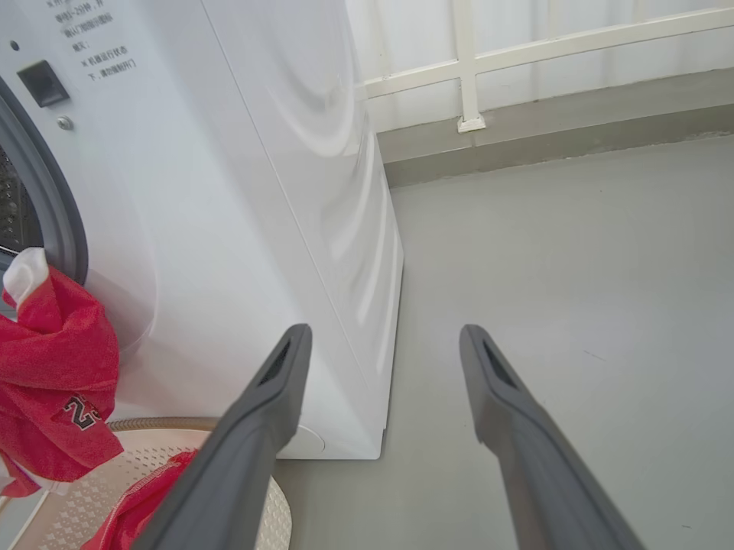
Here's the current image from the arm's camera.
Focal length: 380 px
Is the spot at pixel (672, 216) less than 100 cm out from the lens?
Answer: Yep
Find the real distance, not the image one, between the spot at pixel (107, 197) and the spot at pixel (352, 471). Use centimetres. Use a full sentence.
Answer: The direct distance between the spot at pixel (107, 197) and the spot at pixel (352, 471) works out to 40.0 cm.
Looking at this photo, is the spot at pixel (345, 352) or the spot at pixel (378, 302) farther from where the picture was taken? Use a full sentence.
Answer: Between the spot at pixel (378, 302) and the spot at pixel (345, 352), the one that lies farther from the camera is the spot at pixel (378, 302).
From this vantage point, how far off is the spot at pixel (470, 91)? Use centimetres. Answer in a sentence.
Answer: The distance between the camera and the spot at pixel (470, 91) comes out to 93.4 cm.
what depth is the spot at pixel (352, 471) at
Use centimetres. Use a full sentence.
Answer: From where the picture was taken, the spot at pixel (352, 471) is about 47.0 cm away.
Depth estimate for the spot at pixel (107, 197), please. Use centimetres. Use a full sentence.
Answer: Measured from the camera, the spot at pixel (107, 197) is 25.7 cm away.
